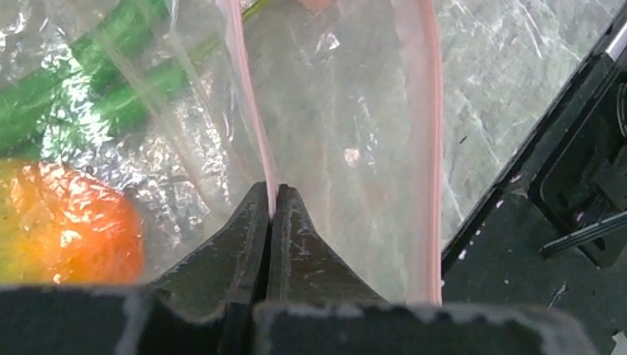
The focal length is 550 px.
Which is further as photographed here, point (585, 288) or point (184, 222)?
point (585, 288)

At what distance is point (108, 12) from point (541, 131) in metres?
0.256

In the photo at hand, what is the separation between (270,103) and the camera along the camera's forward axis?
275mm

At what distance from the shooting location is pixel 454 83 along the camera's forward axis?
1.031 ft

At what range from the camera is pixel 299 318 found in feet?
0.110

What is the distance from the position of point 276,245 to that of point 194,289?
24mm

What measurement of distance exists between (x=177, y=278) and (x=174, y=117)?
0.576ft

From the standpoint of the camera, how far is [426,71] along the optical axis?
301mm

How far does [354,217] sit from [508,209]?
9.7 centimetres

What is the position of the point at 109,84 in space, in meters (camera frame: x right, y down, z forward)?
(-0.092, -0.042, 0.242)

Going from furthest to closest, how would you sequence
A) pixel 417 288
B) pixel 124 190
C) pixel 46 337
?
1. pixel 417 288
2. pixel 124 190
3. pixel 46 337

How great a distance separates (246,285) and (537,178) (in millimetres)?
280

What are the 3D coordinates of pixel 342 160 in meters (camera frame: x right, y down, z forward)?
(0.015, -0.009, 0.286)

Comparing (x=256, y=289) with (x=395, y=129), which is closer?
(x=256, y=289)

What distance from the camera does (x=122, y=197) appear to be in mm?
237

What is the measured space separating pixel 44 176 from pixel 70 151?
0.66 inches

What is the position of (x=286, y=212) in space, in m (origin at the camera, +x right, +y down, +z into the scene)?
(-0.006, 0.007, 0.120)

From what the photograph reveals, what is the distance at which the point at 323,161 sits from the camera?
11.12 inches

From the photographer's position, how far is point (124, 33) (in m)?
0.244

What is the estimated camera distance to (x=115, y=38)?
9.57 inches

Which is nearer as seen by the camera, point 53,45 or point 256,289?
point 256,289

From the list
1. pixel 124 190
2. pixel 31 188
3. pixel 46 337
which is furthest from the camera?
pixel 124 190

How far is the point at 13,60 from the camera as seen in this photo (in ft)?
0.756
